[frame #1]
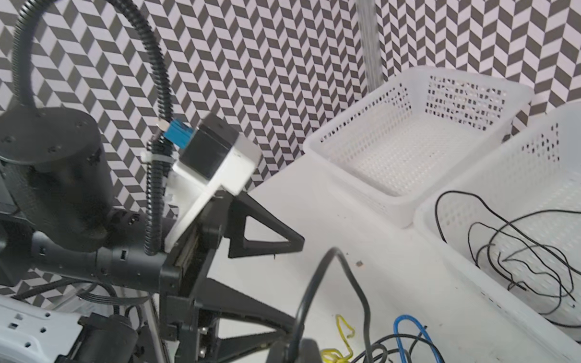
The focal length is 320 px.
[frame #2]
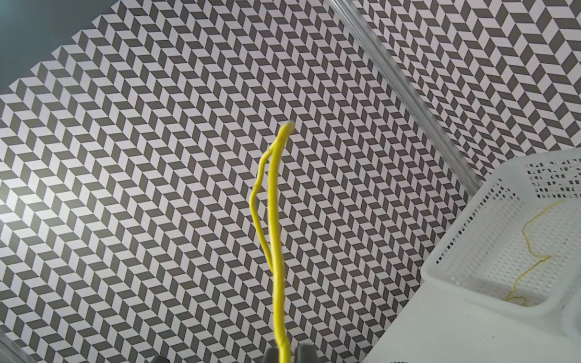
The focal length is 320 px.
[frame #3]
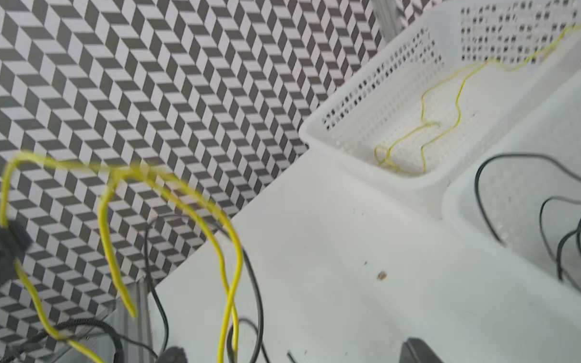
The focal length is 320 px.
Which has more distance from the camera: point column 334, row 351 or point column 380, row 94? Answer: Point column 380, row 94 lies farther out.
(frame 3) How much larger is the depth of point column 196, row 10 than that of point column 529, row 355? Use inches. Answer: My estimate is 10.3 in.
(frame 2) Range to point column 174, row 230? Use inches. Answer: Point column 174, row 230 sits about 27.8 in away.
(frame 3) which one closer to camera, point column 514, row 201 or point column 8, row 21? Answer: That's point column 514, row 201.
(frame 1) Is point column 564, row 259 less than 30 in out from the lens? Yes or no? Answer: Yes.
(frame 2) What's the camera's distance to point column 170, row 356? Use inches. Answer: It's roughly 27.8 in from the lens.
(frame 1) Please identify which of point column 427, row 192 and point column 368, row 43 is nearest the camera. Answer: That would be point column 427, row 192.
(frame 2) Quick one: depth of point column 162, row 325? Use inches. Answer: Its depth is about 27.6 in.
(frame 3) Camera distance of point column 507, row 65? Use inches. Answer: Somewhere near 20.3 in.
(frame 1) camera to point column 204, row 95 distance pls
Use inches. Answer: It's 26.4 in away.
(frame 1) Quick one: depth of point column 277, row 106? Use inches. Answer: I'd estimate 30.4 in.
